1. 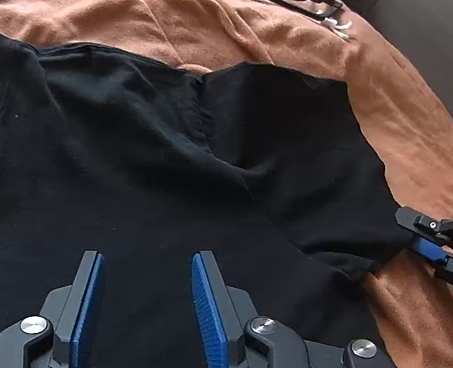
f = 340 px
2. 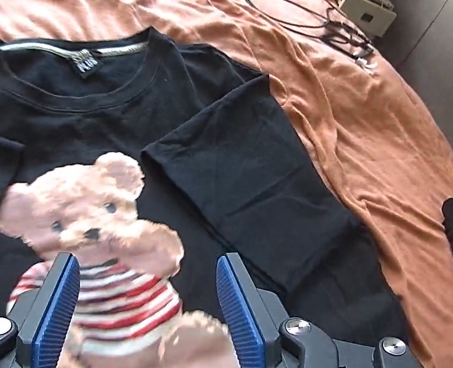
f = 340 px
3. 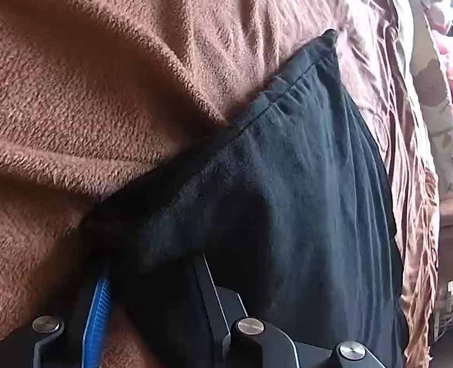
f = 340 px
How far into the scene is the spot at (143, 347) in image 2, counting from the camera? Around 21.9cm
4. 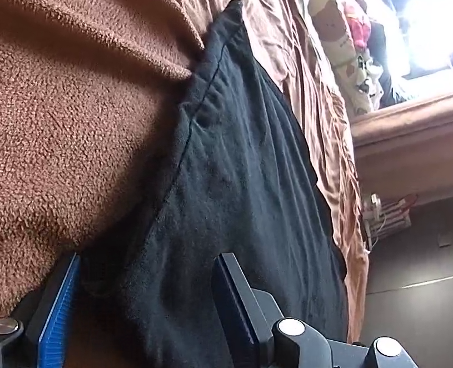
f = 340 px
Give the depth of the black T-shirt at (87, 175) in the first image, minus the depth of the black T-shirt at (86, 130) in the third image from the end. -9.2cm
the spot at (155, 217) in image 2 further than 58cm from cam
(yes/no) No
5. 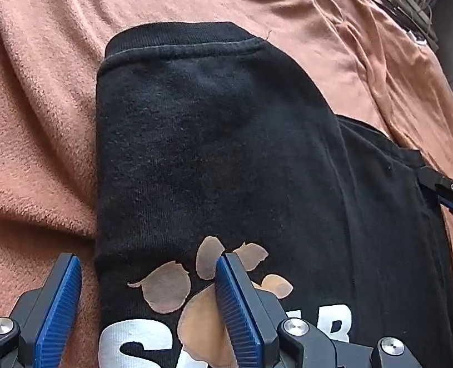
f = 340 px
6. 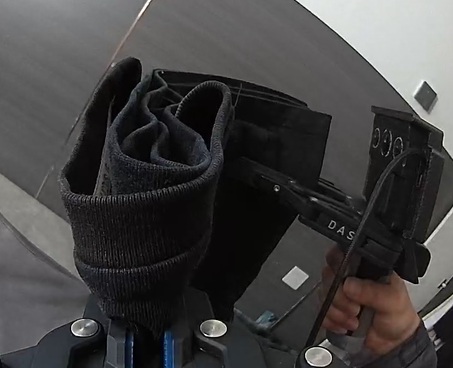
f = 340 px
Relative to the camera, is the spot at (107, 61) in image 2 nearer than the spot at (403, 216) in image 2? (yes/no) Yes
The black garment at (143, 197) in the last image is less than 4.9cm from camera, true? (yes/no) No
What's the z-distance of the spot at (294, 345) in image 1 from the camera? Around 7.6cm
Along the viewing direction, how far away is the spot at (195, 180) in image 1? Around 23.4cm
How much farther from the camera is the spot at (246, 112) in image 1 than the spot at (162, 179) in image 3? 16.0cm
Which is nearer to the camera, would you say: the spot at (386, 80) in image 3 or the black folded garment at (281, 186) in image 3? The black folded garment at (281, 186) in image 3
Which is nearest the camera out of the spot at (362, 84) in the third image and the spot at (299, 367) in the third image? The spot at (299, 367) in the third image
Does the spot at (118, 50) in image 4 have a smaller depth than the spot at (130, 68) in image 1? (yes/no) Yes
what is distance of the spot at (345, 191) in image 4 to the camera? Around 83.2cm
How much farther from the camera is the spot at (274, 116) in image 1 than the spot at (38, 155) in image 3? 20.8cm
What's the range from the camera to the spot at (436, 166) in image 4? Around 182.8cm
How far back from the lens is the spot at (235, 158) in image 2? Around 35.9cm
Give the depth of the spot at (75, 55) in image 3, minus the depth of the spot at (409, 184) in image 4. -185.0cm
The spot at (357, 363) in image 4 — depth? Around 7.6cm
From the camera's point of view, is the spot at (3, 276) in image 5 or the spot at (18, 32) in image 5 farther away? The spot at (18, 32) in image 5
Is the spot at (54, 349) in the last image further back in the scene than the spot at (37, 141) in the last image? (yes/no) No
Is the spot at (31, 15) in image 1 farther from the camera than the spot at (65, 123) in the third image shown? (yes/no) Yes
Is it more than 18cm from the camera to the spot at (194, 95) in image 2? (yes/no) Yes
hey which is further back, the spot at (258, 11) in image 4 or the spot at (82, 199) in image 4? The spot at (258, 11) in image 4
